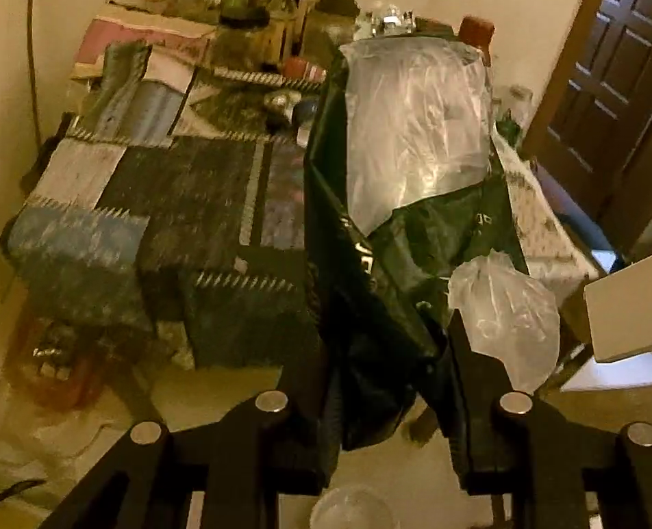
Of pixel (x=589, y=179) and the patchwork cloth at (x=155, y=201), the one farther from the camera is pixel (x=589, y=179).
The range from the camera to pixel (x=97, y=108) is 0.58 m.
Pixel (x=86, y=176) has a depth from the camera of 0.50 m.
Measured from the camera, the closer of pixel (x=350, y=250) and pixel (x=63, y=33) is pixel (x=350, y=250).
Seen from the camera, pixel (x=253, y=71) lies at a depth of 0.70 m.
